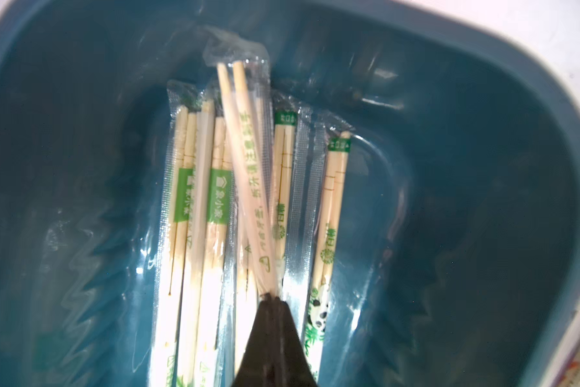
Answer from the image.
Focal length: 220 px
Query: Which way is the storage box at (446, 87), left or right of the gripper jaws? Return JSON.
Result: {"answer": "right"}
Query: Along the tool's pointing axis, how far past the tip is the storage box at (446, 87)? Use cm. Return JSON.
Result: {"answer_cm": 0.7}
